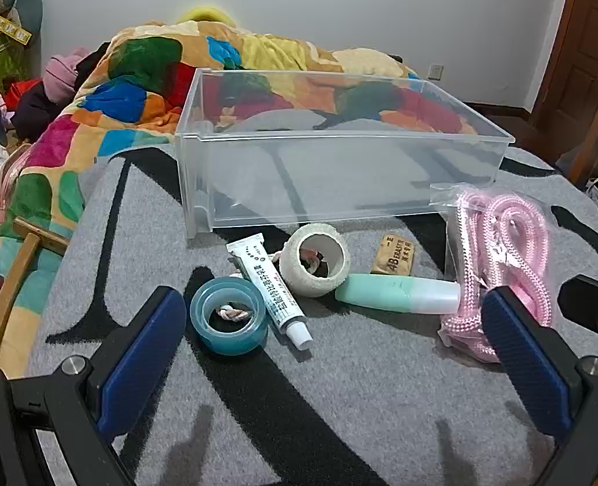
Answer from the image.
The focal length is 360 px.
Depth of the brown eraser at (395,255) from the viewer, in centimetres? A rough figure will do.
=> 23 centimetres
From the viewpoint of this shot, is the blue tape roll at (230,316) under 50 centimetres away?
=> yes
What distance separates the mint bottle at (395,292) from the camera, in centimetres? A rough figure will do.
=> 20 centimetres
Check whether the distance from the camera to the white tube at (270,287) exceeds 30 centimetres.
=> no
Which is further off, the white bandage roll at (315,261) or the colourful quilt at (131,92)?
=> the colourful quilt
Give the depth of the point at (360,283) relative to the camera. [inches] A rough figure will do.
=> 8 inches
